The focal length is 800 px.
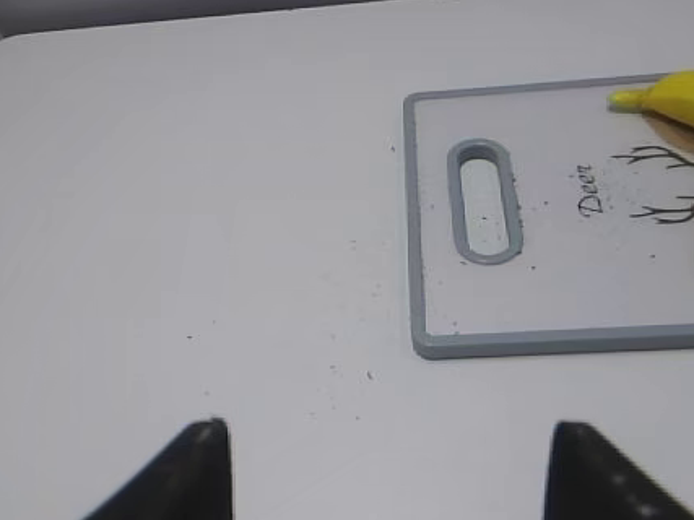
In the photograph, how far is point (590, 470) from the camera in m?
0.099

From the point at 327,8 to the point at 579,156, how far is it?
275 millimetres

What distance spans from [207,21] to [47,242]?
0.261m

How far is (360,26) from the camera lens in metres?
0.652

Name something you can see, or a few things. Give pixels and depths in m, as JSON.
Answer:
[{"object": "board", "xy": [581, 329], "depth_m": 0.419}]

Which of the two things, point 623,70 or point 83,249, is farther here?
point 623,70

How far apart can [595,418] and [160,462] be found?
0.325m

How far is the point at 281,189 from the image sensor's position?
0.529 metres

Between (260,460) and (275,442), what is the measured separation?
12 mm

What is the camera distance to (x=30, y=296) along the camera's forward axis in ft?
1.608

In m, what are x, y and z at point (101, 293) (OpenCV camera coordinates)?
(-0.147, 0.020, 0.484)

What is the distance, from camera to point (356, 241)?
1.603 feet

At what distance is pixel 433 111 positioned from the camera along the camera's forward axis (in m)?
0.561

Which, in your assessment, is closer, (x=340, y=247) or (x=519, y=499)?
(x=519, y=499)

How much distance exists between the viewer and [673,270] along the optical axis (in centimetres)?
43.8

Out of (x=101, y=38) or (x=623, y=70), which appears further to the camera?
(x=101, y=38)

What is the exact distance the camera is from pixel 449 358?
422 mm

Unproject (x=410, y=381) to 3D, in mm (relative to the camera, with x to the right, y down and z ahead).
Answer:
(33, 63, 416)
